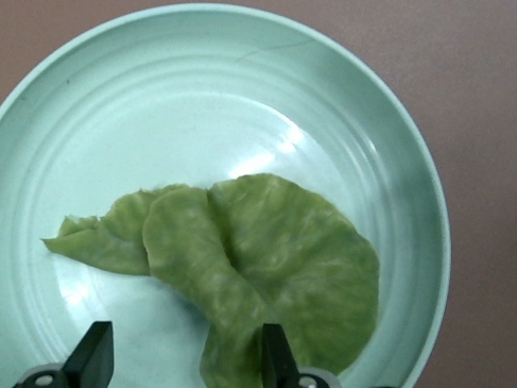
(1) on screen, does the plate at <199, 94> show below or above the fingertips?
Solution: Above
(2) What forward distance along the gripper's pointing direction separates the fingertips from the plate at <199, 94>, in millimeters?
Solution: About 35 millimeters
